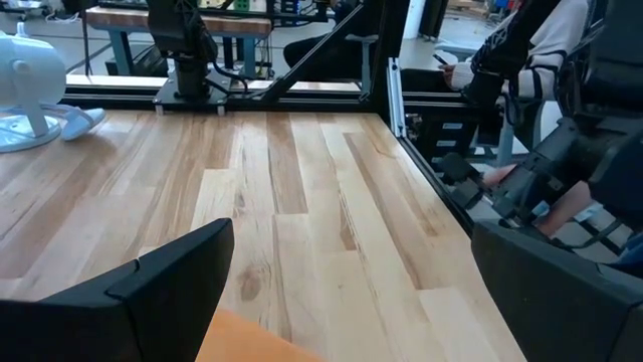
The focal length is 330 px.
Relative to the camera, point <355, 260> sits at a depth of 35.7 cm.
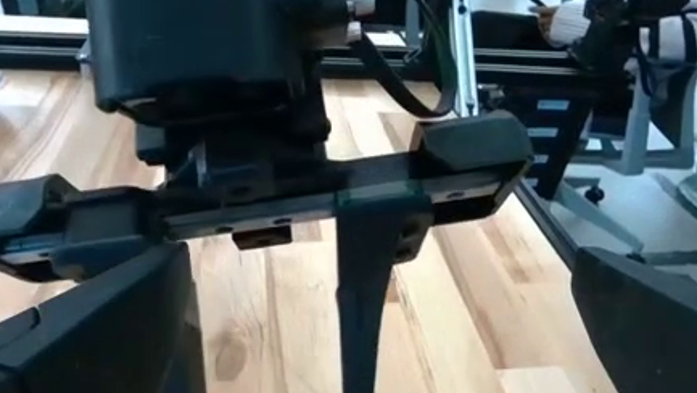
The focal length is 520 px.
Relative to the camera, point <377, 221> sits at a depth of 16.4 cm.
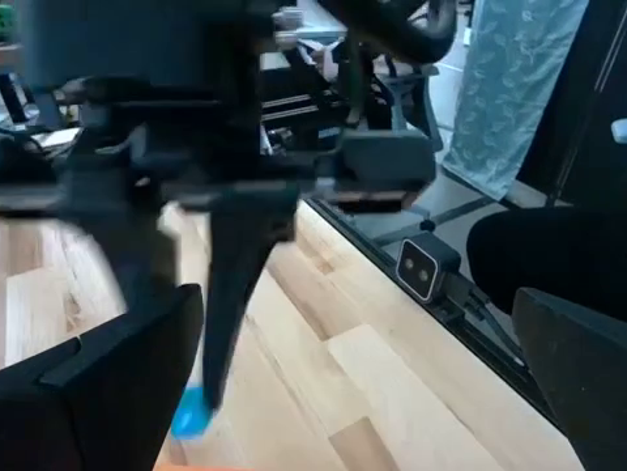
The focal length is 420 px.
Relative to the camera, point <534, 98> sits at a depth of 220.6 cm.
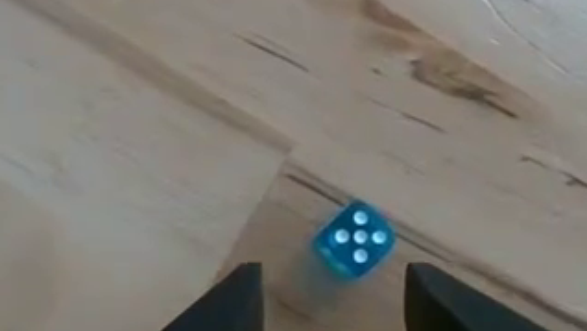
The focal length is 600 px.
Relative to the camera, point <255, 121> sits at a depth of 14.9 cm.
